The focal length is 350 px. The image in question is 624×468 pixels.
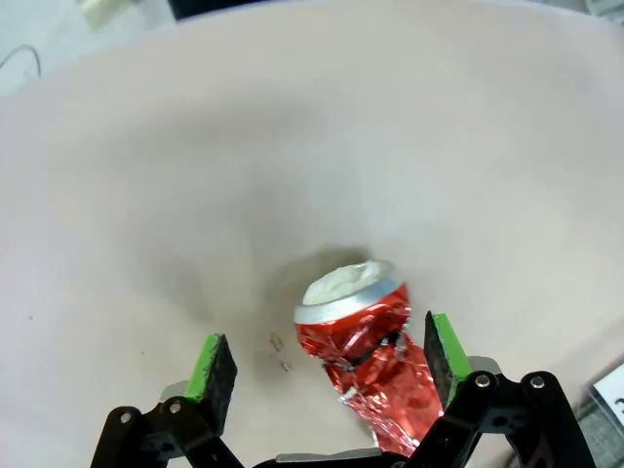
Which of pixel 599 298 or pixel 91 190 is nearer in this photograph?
pixel 91 190

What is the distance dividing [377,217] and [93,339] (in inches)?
6.58

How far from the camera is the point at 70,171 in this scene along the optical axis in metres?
0.148

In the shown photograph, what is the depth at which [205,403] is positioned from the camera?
101 millimetres

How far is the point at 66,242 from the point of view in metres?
0.153

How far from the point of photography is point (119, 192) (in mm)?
154

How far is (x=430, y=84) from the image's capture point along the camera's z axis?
0.560 ft

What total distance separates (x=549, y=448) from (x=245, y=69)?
0.187m

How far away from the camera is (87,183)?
15.1 cm

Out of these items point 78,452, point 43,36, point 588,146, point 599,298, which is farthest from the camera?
point 599,298

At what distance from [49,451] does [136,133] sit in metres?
0.230

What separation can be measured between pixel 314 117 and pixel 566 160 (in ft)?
0.566

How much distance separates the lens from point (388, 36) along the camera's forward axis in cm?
16.4

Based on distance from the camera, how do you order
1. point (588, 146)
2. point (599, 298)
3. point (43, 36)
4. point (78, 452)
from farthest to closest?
point (599, 298), point (588, 146), point (78, 452), point (43, 36)

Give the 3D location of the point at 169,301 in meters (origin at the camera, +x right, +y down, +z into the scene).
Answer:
(-0.072, 0.031, 0.166)

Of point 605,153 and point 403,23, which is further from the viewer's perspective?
point 605,153

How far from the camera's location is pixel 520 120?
0.182 m

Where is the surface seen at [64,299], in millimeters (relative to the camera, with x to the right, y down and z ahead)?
(-135, 33, 157)

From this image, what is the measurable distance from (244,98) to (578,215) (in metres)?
0.228

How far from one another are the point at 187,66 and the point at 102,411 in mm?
200

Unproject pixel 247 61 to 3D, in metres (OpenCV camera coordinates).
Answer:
(-0.032, -0.087, 0.156)

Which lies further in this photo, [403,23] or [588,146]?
[588,146]

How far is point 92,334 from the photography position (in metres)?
0.162
